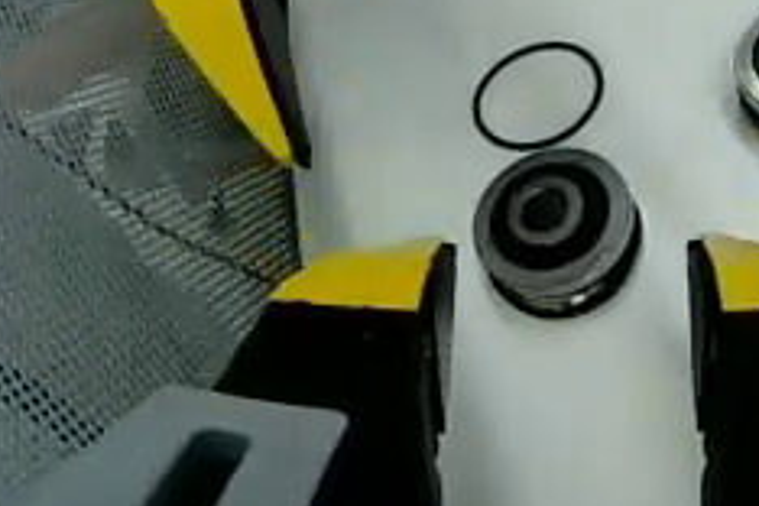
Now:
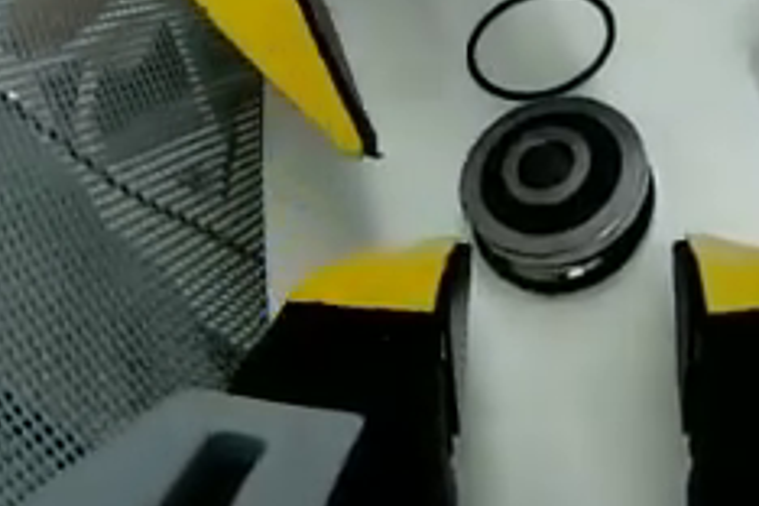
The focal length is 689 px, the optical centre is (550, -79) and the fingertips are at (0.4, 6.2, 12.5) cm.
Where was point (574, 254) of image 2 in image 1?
[574, 284]
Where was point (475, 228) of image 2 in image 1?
[487, 267]
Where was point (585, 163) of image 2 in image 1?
[579, 207]
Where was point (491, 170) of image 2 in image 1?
[498, 216]
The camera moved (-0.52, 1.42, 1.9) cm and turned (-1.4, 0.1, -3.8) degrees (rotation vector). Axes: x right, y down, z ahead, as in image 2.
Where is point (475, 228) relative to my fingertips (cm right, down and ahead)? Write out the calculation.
Same point in image 1: (487, 267)
Lens distortion: too large to triangulate
Estimated depth ≈ 13.4 cm
Right of the camera ≈ -1.6 cm
Down from the camera ≈ 6.5 cm
From the fingertips = (right, down, depth) − fingertips = (-1.6, 6.5, 13.4) − (0.4, 6.2, 12.5) = (-2.0, 0.3, 0.9) cm
Would the fingertips close on that exact spot? maybe
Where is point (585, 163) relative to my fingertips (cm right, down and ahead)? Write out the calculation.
Same point in image 1: (579, 207)
Lens distortion: large, but it mostly cancels out here
Without the rotation = (579, 207) rotated by (1.4, -0.1, 3.8) degrees = (559, 189)
Parallax in x = 559 − 585 = -26 px
Pixels from centre = 559 − 550 = 9 px
Depth = (focal length × move right − pixels from centre × move ahead) ÷ parallax = (689 × (-0.52) − 9 × 1.9) ÷ (-26) = (-358.28 − 17.1) ÷ (-26) = -375.38 ÷ (-26) = 14.4 cm
Right of the camera ≈ 0.8 cm
Down from the camera ≈ 5.3 cm
From the fingertips = (right, down, depth) − fingertips = (0.8, 5.3, 14.4) − (0.4, 6.2, 12.5) = (0.4, -0.9, 1.9) cm
Would the fingertips close on that exact spot? no
